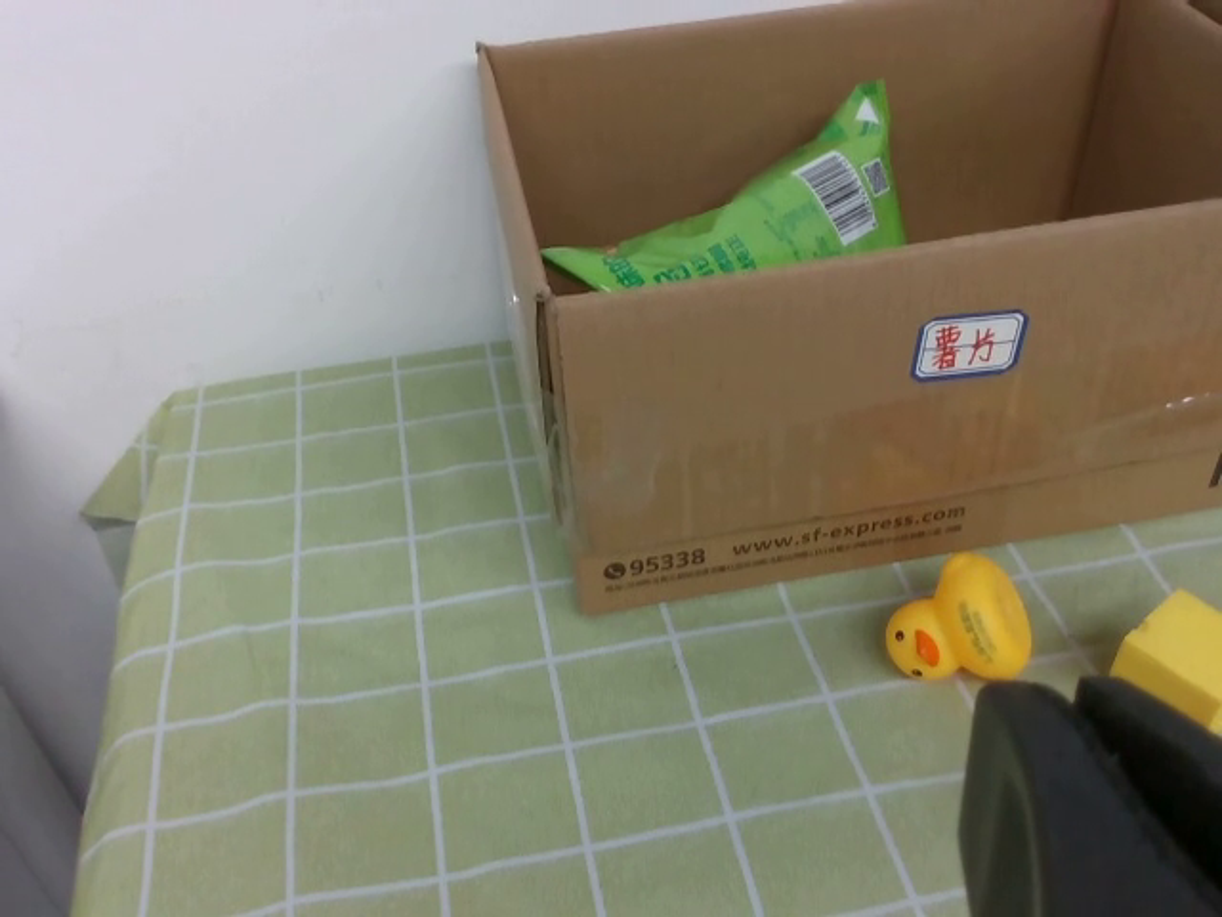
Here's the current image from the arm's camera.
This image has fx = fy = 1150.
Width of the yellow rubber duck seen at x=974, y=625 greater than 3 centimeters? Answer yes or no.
Yes.
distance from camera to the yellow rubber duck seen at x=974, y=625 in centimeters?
Roughly 41.3 centimeters.
